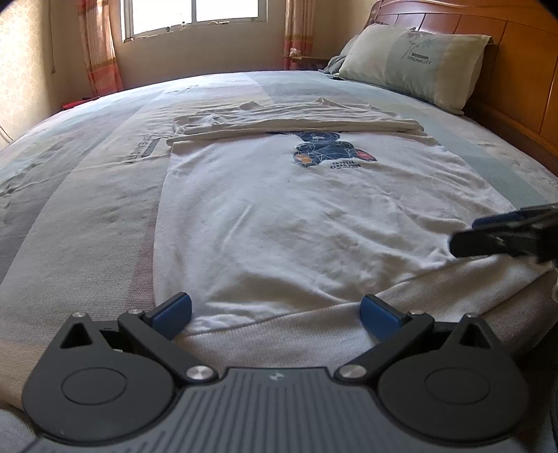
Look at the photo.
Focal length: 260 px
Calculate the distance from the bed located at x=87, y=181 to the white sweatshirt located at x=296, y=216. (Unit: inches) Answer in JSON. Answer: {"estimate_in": 11}
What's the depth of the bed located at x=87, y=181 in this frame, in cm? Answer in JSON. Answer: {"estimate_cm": 28}
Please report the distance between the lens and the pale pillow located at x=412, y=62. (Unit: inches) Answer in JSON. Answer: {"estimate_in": 28}
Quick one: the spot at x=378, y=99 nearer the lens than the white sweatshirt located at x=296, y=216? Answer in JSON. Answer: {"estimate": false}
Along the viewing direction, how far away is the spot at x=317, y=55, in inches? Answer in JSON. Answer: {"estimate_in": 84}
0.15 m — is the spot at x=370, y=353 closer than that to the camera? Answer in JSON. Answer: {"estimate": true}
